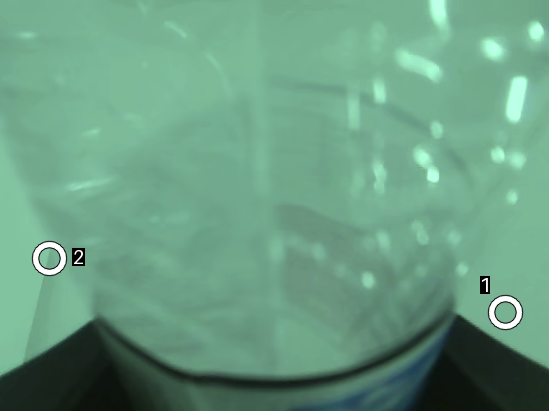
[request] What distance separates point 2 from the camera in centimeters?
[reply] 51.0 cm.
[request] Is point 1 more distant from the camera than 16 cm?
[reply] Yes.
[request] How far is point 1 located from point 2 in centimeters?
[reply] 48.2 cm.
